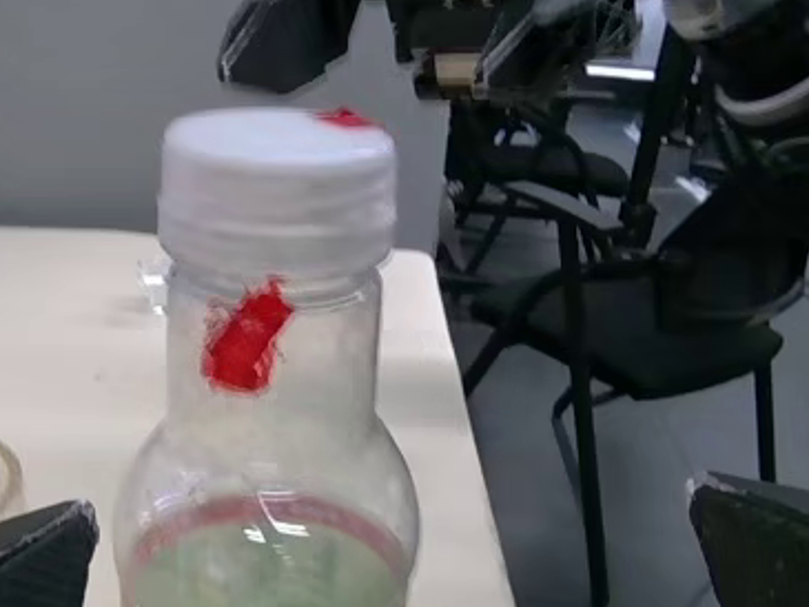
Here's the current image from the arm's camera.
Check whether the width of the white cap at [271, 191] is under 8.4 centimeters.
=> yes
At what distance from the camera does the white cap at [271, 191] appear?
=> 13.5 centimeters.
